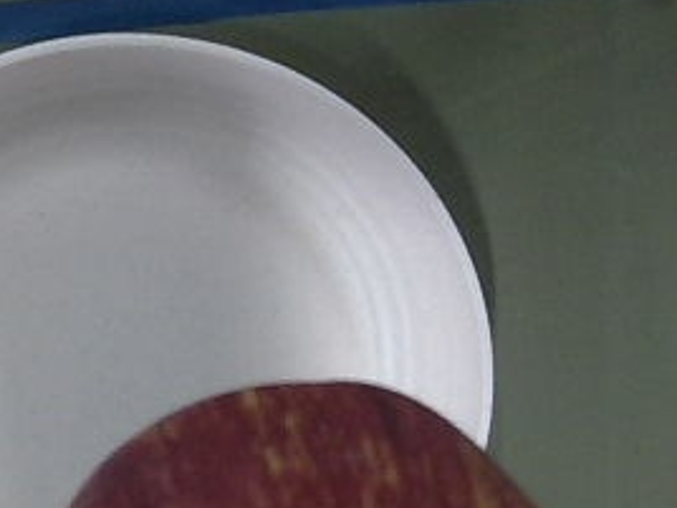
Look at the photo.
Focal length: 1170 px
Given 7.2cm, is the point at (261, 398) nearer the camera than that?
No.
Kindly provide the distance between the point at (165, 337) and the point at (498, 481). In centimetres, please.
24.2cm.
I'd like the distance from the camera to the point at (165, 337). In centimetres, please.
37.1cm.
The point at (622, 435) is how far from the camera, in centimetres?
41.0cm.
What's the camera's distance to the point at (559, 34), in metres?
0.372m.
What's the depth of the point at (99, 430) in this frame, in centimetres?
37.5cm.
